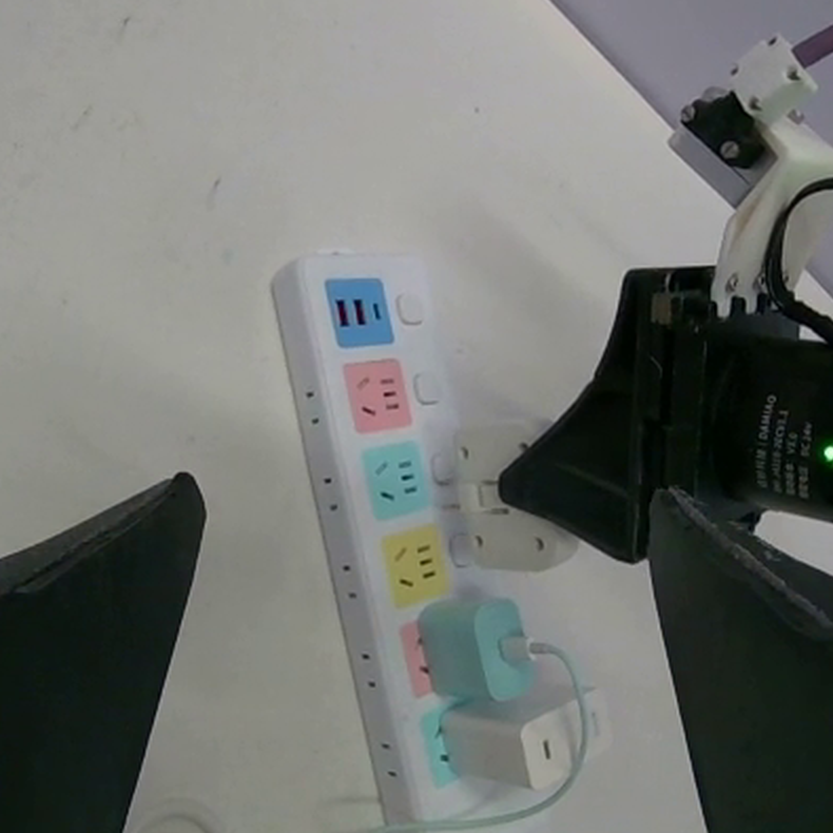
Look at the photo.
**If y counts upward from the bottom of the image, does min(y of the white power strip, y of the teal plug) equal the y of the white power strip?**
No.

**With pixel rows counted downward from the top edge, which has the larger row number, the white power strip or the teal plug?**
The teal plug.

